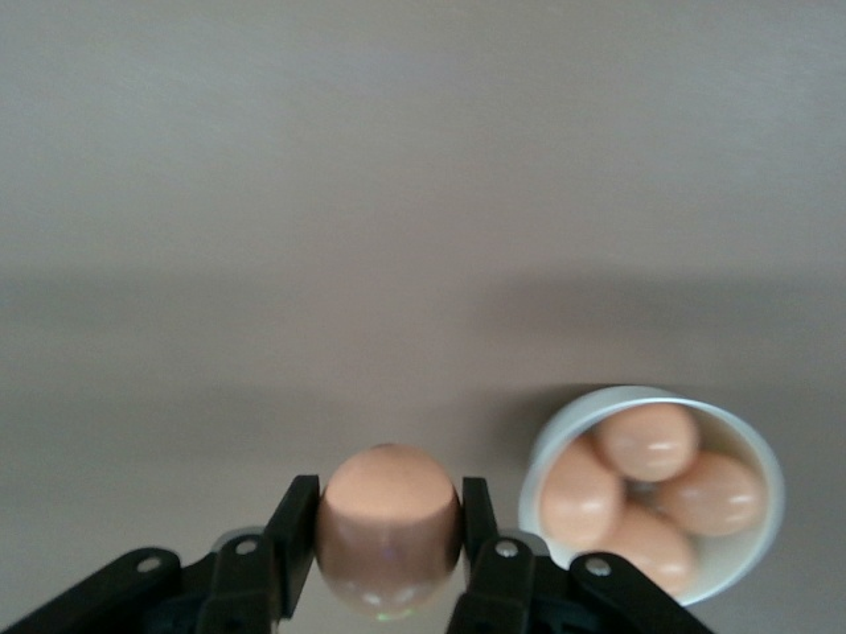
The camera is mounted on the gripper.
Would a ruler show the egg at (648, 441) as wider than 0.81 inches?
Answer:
yes
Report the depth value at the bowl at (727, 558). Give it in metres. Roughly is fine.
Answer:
about 0.25 metres
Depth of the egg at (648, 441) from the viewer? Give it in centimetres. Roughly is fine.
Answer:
about 23 centimetres
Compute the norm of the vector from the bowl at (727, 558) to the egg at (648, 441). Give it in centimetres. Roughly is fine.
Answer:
about 8 centimetres
